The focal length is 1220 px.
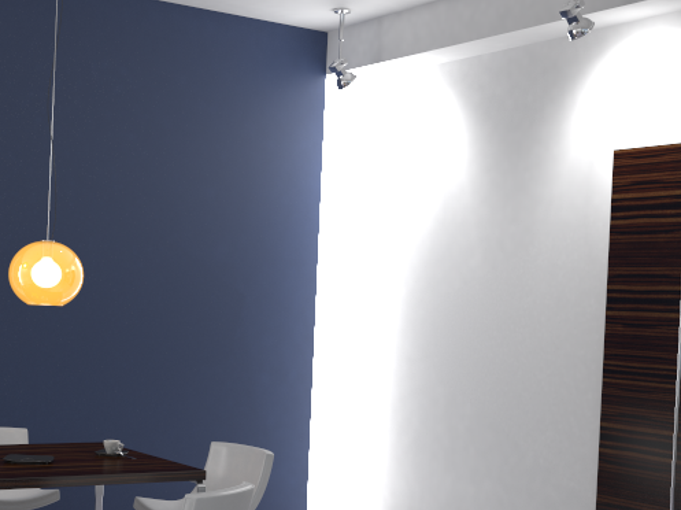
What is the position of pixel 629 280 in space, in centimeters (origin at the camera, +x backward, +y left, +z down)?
(-667, -154, 14)

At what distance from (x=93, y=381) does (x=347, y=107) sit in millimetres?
2815

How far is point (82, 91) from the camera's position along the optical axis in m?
7.54

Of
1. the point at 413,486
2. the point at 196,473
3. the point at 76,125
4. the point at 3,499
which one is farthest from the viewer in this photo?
the point at 413,486

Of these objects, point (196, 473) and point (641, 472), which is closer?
point (196, 473)

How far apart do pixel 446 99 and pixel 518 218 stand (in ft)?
3.52

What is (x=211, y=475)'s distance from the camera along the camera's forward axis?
659 cm

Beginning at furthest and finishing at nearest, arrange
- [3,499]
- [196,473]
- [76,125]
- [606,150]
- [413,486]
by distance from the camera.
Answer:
[413,486] → [76,125] → [606,150] → [3,499] → [196,473]

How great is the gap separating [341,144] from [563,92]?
7.05 feet

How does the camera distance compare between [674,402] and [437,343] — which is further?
[437,343]

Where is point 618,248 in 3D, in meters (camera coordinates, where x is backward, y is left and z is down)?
(-6.75, -1.50, -0.03)

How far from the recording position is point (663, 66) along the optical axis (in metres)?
6.67

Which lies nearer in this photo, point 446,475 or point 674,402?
point 674,402

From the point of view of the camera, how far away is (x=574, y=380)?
7.01 m

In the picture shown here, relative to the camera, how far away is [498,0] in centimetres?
729

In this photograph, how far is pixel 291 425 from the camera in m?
8.44

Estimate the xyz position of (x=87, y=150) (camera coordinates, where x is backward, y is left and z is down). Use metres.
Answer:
(-7.55, 1.58, -0.66)

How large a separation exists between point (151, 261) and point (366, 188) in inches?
68.2

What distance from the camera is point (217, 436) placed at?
318 inches

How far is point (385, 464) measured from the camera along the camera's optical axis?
832 centimetres

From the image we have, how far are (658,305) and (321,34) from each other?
3313 mm

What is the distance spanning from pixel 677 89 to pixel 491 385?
2092mm

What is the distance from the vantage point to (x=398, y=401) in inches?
325
